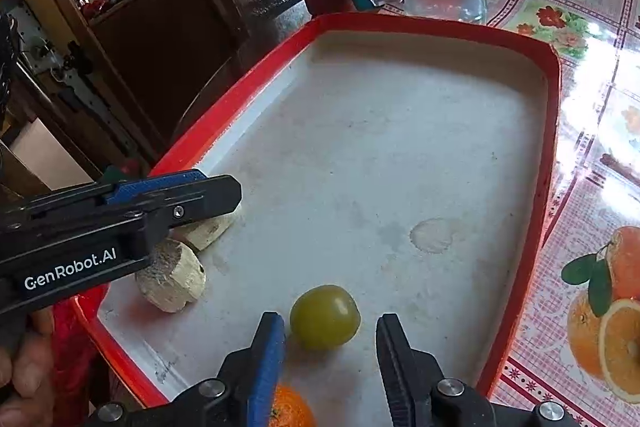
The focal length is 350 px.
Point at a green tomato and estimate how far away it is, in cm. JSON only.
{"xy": [325, 319], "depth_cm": 12.7}
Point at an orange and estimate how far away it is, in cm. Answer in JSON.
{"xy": [291, 421], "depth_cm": 10.5}
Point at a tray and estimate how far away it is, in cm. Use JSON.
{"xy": [388, 149], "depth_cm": 19.6}
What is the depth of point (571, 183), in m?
0.16
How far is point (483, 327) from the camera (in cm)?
13.0
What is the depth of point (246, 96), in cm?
23.5
